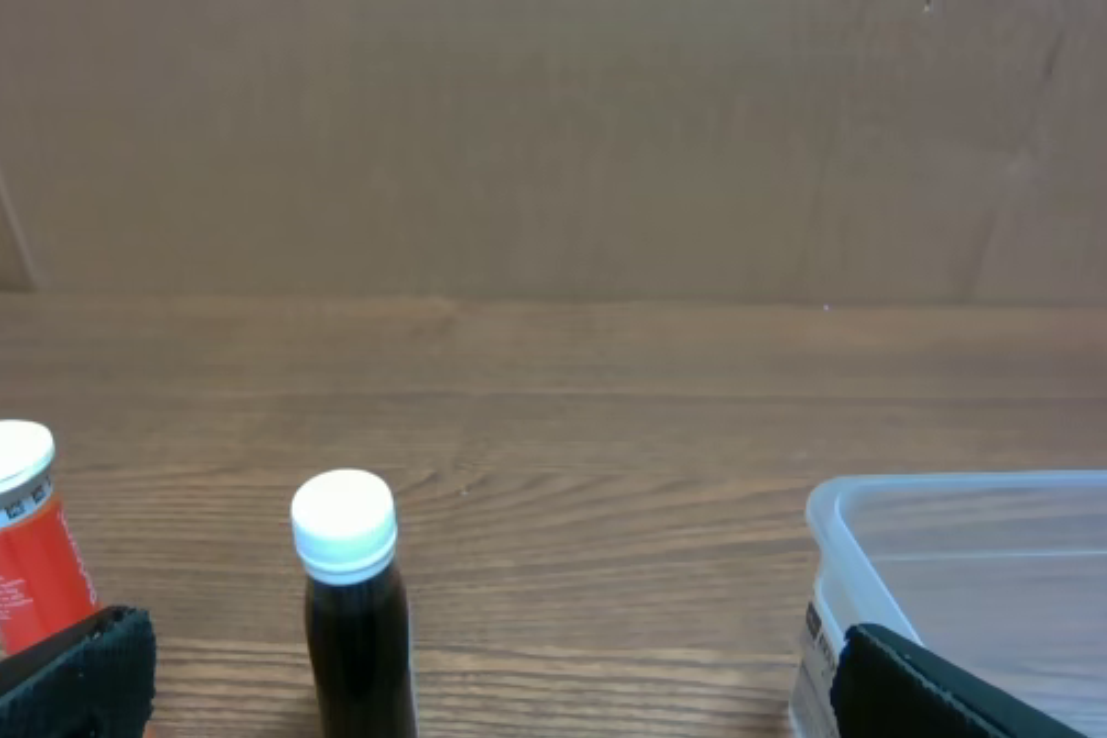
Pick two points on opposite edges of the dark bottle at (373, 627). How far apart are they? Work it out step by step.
Physical size ≈ 3.0 cm
Opposite edges: (308, 635), (409, 623)
Apparent size = √((409 - 308)² + (635 - 623)²) = 102 px
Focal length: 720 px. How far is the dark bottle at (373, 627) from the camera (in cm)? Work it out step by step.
Depth = focal length · physical size / apparent size = 720 · 3.0 / 102 = 21.2 cm
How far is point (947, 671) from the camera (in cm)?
7.6
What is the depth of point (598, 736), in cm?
26.4
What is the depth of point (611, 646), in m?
0.298
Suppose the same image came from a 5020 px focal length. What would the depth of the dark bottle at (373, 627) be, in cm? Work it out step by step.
Depth = focal length · physical size / apparent size = 5020 · 3.0 / 102 = 147.6 cm
